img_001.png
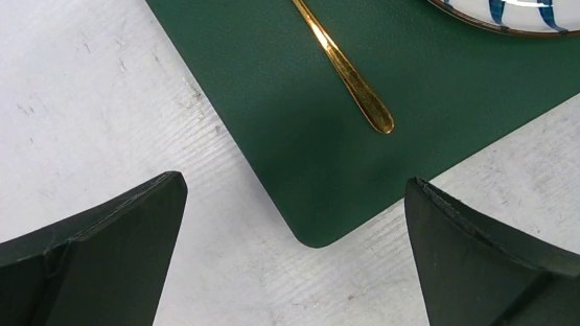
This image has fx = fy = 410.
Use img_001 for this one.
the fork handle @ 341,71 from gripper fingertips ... 4 inches.
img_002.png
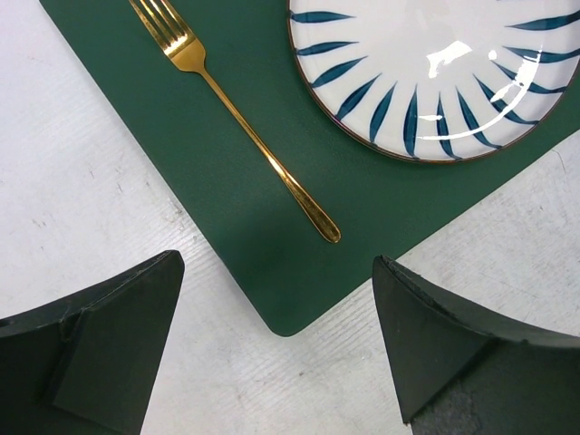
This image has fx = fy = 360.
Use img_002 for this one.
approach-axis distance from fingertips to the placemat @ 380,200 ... 4 inches.
